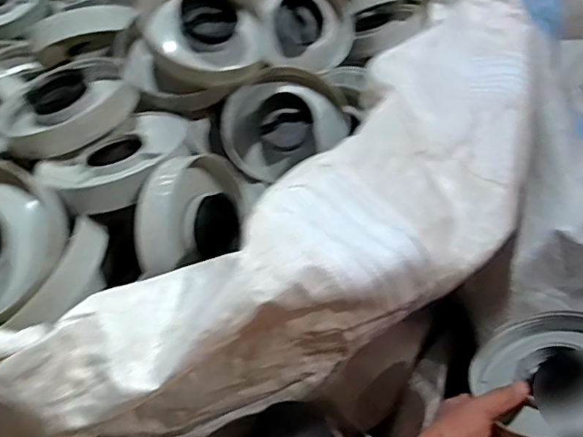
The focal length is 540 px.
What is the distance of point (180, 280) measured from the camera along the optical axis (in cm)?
45.7

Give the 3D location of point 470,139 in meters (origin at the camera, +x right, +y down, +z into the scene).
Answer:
(0.202, -0.090, 0.598)

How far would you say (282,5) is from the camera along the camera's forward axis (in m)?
0.753

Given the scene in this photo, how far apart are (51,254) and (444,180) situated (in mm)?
399

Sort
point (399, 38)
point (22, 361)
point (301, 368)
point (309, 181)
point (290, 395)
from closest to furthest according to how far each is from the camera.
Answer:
1. point (22, 361)
2. point (309, 181)
3. point (301, 368)
4. point (290, 395)
5. point (399, 38)

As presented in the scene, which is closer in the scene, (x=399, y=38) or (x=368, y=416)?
(x=368, y=416)

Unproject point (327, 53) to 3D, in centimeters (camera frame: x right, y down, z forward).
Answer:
(5.3, -24.4, 78.3)

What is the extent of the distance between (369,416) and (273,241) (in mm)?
371

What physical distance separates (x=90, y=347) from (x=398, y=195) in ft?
0.922

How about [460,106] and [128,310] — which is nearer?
[128,310]

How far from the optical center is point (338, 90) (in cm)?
70.2

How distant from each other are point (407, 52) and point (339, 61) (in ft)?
0.352

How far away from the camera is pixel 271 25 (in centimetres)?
73.0

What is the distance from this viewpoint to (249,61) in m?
0.696

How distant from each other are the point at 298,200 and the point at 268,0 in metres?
0.407

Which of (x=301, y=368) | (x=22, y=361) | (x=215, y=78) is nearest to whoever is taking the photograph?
(x=22, y=361)

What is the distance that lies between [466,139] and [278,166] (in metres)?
0.236

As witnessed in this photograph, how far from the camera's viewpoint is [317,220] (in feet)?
1.410

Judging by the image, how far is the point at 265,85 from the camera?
0.701m

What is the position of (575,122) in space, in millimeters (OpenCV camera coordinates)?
(422, -143, 784)

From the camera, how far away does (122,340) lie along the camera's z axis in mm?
398

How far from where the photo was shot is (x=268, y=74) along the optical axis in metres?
0.705
